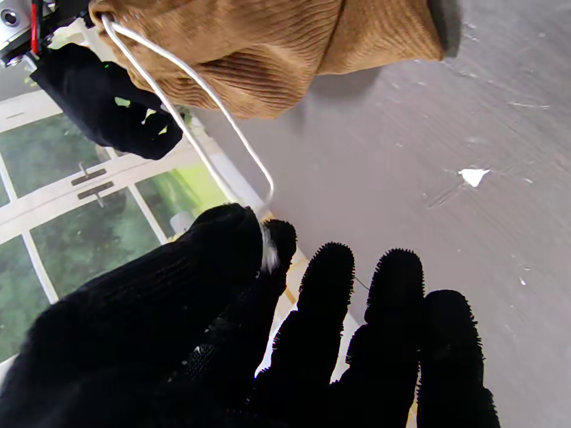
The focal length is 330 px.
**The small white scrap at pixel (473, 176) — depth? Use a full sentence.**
The camera sees the small white scrap at pixel (473, 176) at a depth of 21.6 centimeters.

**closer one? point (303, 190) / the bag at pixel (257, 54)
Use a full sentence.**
Between point (303, 190) and the bag at pixel (257, 54), the one that comes first in depth is the bag at pixel (257, 54).

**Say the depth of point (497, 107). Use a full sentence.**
The picture puts point (497, 107) at a depth of 18.1 centimeters.

